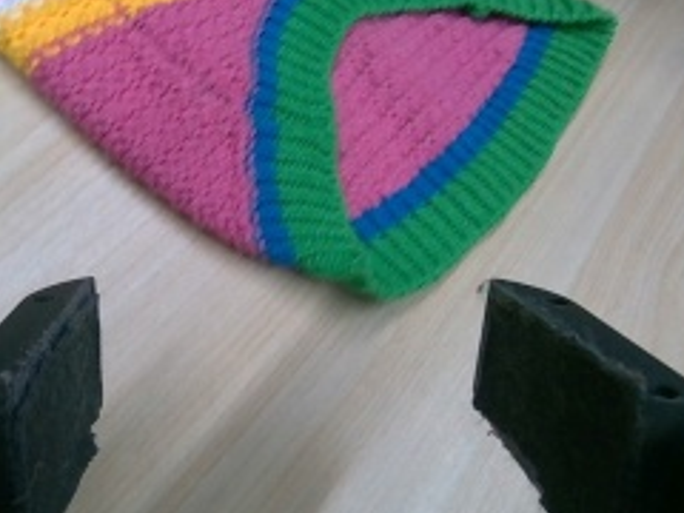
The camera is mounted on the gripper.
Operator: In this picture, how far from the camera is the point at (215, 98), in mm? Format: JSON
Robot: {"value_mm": 151}
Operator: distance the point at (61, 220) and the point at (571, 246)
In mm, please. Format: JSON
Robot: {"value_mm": 132}
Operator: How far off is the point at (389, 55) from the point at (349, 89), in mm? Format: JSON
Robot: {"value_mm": 18}
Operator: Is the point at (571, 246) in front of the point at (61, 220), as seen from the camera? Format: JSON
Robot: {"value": false}
